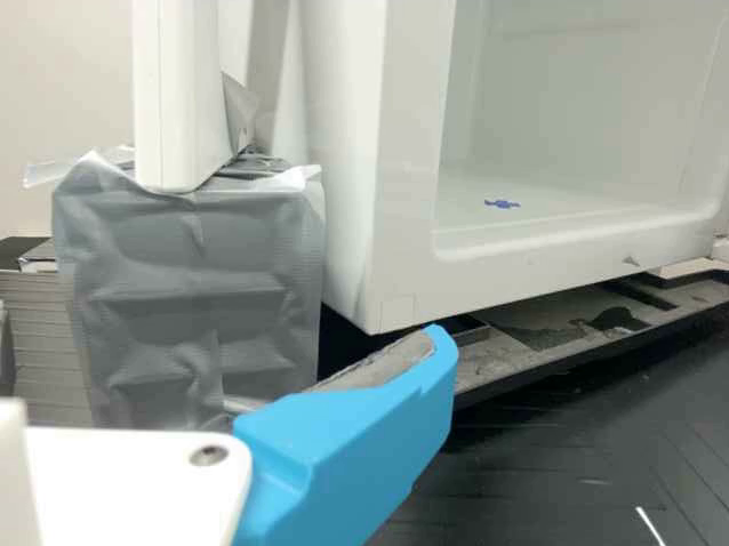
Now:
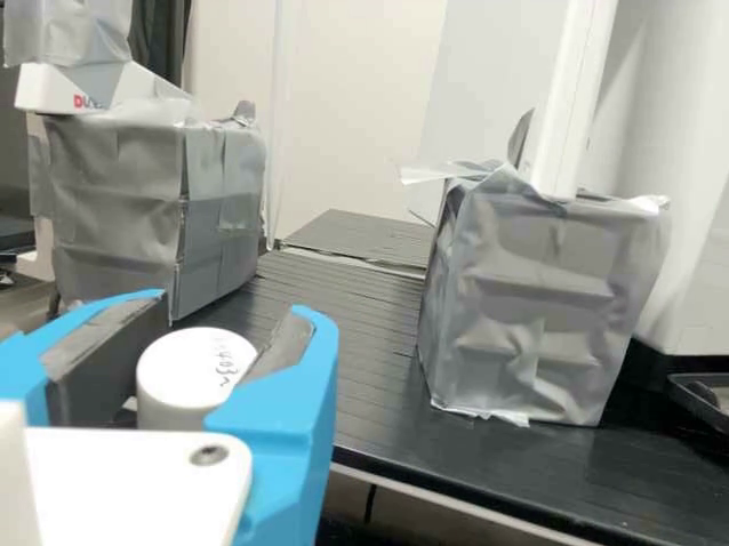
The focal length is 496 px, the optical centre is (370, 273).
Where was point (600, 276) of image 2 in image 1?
[262, 270]
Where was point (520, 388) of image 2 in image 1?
[211, 413]
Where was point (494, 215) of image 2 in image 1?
[100, 220]
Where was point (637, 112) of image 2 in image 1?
[306, 66]
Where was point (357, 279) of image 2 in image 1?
hidden
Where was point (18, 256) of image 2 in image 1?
out of view
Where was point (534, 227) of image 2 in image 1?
[160, 227]
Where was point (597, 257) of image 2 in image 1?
[250, 249]
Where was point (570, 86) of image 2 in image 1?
[150, 44]
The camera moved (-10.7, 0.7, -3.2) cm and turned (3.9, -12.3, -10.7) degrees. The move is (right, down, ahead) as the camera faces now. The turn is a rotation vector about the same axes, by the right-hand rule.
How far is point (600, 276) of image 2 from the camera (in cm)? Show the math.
Match in image 1: (262, 270)
Lens distortion: small
Without the rotation = (262, 270) rotated by (-3.9, 12.3, 10.7) degrees = (369, 294)
Disparity in x = 369 - 600 = -231 px
Pixels from centre = 369 - 370 = -1 px
Depth = (focal length * move right - pixels from centre * move ahead) / disparity = (496 * (-10.7) - (-1) * (-3.2)) / (-231) = (-5307.2 - 3.2) / (-231) = -5310.4 / (-231) = 23.0 cm
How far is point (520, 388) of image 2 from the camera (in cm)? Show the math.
Match in image 1: (211, 413)
Lens distortion: small
Without the rotation = (211, 413) rotated by (-3.9, 12.3, 10.7) degrees = (295, 421)
Disparity in x = 295 - 520 = -225 px
Pixels from centre = 295 - 370 = -75 px
Depth = (focal length * move right - pixels from centre * move ahead) / disparity = (496 * (-10.7) - (-75) * (-3.2)) / (-225) = (-5307.2 - 240) / (-225) = -5547.2 / (-225) = 24.7 cm
